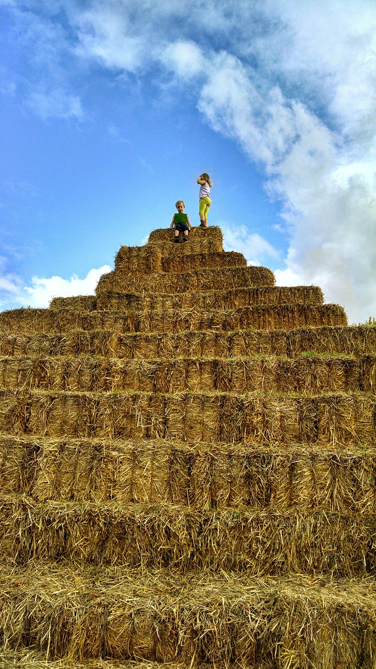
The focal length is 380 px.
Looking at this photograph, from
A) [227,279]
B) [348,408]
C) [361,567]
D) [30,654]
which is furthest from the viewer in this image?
[227,279]

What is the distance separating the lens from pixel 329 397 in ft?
15.5

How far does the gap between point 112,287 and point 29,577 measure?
6281mm

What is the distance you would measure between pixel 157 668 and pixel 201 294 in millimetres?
5621

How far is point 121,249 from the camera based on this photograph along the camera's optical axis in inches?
362

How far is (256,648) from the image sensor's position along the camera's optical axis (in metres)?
3.03

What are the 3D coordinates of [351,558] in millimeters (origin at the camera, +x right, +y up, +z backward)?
(1587, -2169, -3695)

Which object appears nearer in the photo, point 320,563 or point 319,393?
point 320,563

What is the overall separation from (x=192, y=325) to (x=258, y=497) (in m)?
3.45

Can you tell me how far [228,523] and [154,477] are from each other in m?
0.92

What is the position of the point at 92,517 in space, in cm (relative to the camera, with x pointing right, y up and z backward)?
(-97, -186, -389)

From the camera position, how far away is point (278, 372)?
17.6 ft

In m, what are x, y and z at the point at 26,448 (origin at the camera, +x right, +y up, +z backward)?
(-1.92, -1.35, -4.52)

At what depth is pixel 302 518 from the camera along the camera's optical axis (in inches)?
149

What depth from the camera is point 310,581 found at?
11.4ft

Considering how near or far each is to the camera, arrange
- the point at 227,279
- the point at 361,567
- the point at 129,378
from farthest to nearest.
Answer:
the point at 227,279
the point at 129,378
the point at 361,567

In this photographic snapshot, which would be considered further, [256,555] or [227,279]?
[227,279]

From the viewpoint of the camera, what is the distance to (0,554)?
4023 millimetres

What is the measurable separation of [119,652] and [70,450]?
1.99 m

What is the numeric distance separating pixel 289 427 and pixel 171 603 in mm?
2322

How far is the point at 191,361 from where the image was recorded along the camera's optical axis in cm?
553

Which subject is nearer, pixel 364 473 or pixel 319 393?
pixel 364 473

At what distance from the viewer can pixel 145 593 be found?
3283mm
